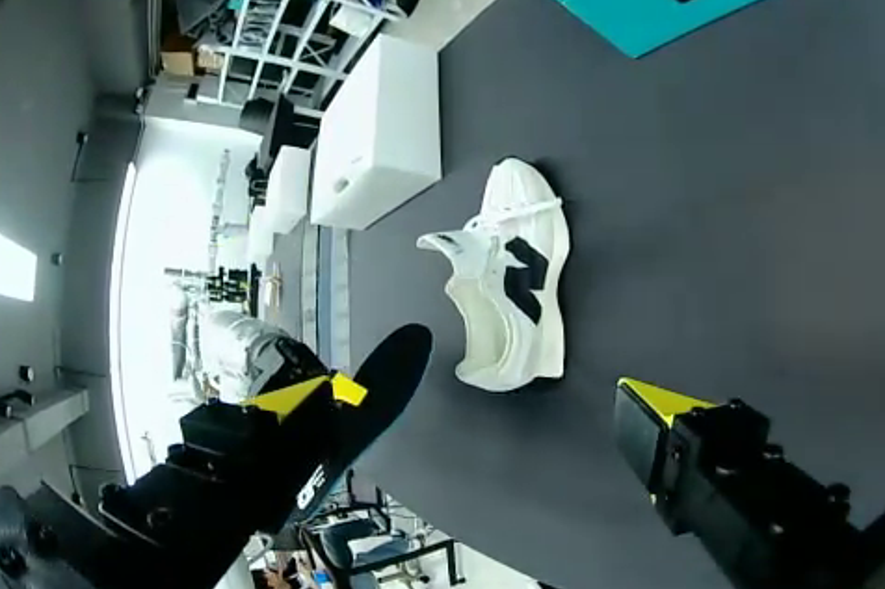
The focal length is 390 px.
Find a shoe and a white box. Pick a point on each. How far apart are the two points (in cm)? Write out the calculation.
Shoe: at (508, 255), depth ≈ 43.9 cm
White box: at (380, 129), depth ≈ 63.3 cm
Difference across the image ≈ 28.9 cm
Depth difference = 63.3 − 43.9 = 19.4 cm
Distance = √(difference across the image² + depth difference²) = √(28.9² + 19.4²) = 34.8 cm
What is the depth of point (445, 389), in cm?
63.6
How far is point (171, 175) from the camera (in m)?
3.677
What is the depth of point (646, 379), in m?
0.360
